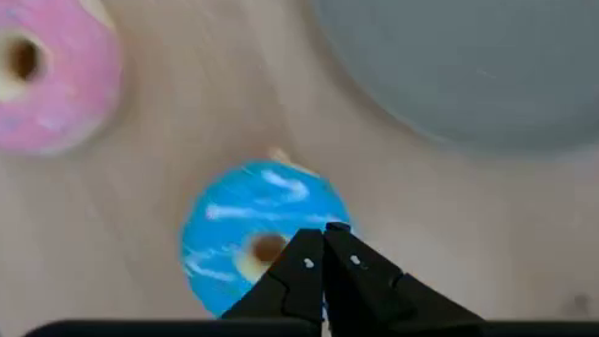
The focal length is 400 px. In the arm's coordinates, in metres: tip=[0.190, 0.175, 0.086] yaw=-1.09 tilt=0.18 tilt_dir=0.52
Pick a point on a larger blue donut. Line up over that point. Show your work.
Larger blue donut: pixel (268, 199)
Spot straight below the gripper: (308, 181)
Offset right in the picture ≈ -0.018 m
Offset up in the picture ≈ -0.008 m
Picture right, in the arm's axes = (cos(yaw), sin(yaw)) = (cos(-1.09), sin(-1.09)) = (0.462, -0.887)
Picture up, in the arm's axes = (-sin(yaw), cos(yaw)) = (0.887, 0.462)
Move = offset right × picture right + offset up × picture up = -0.018 × (0.462, -0.887) + (-0.008) × (0.887, 0.462) = (-0.015, 0.012) m
Target = tip + move = (0.190, 0.175) + (-0.015, 0.012) = (0.175, 0.187) m
Length of the move = √((-0.015)² + 0.012²) = 0.019 m
Already lined up (within 0.02 m)? 0.019 < 0.02, so yes
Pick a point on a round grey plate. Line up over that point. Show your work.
Round grey plate: pixel (502, 41)
Spot straight below the gripper: (308, 181)
Offset right in the picture ≈ 0.088 m
Offset up in the picture ≈ 0.063 m
Picture right, in the arm's axes = (cos(yaw), sin(yaw)) = (cos(-1.09), sin(-1.09)) = (0.462, -0.887)
Picture up, in the arm's axes = (-sin(yaw), cos(yaw)) = (0.887, 0.462)
Move = offset right × picture right + offset up × picture up = 0.088 × (0.462, -0.887) + 0.063 × (0.887, 0.462) = (0.097, -0.049) m
Target = tip + move = (0.190, 0.175) + (0.097, -0.049) = (0.287, 0.126) m
Length of the move = √(0.097² + (-0.049)²) = 0.109 m
Already lined up (within 0.02 m)? 0.109 ≥ 0.02, so no
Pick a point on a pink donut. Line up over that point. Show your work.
Pink donut: pixel (23, 56)
Spot straight below the gripper: (308, 181)
Offset right in the picture ≈ -0.131 m
Offset up in the picture ≈ 0.055 m
Picture right, in the arm's axes = (cos(yaw), sin(yaw)) = (cos(-1.09), sin(-1.09)) = (0.462, -0.887)
Picture up, in the arm's axes = (-sin(yaw), cos(yaw)) = (0.887, 0.462)
Move = offset right × picture right + offset up × picture up = -0.131 × (0.462, -0.887) + 0.055 × (0.887, 0.462) = (-0.012, 0.142) m
Target = tip + move = (0.190, 0.175) + (-0.012, 0.142) = (0.178, 0.317) m
Length of the move = √((-0.012)² + 0.142²) = 0.143 m
Already lined up (within 0.02 m)? 0.143 ≥ 0.02, so no
